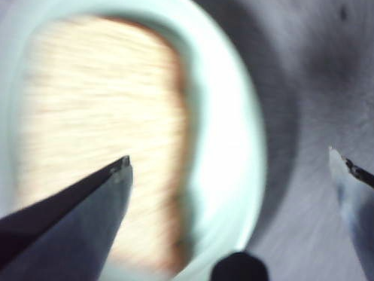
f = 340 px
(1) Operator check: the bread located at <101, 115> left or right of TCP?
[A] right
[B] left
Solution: [B]
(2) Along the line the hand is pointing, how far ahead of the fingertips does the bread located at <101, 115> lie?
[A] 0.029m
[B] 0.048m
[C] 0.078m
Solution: [C]
